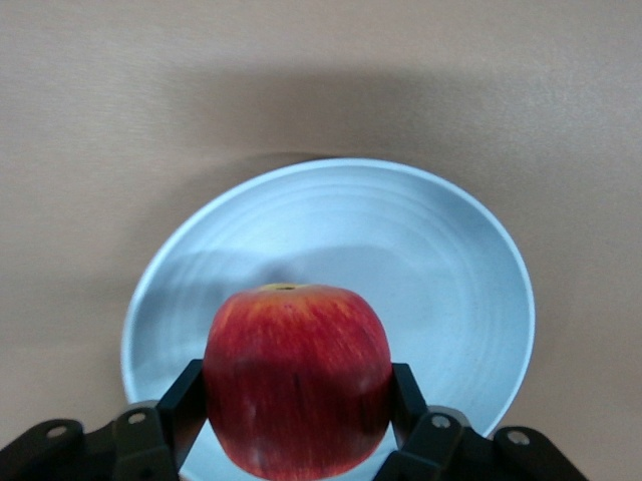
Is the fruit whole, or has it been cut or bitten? The apple looks whole, with no cuts or bites in view.
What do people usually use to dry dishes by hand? A dish towel
What distance separates the surface at 124,441 from the camera? 99 millimetres
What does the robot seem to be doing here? It seems to be picking up an apple from a plate or placing it there.
Give the depth of the plate seen at 401,251 relative to the camera. 194 millimetres
how far the surface at 306,231 from the plate seen at 401,251 49 millimetres
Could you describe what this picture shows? A black gripper has its two fingers on either side of a red apple. Behind the apple is a round, pale blue plate with faint rings, resting on a plain beige surface. Soft shadows fall across the plate and the surface around it.
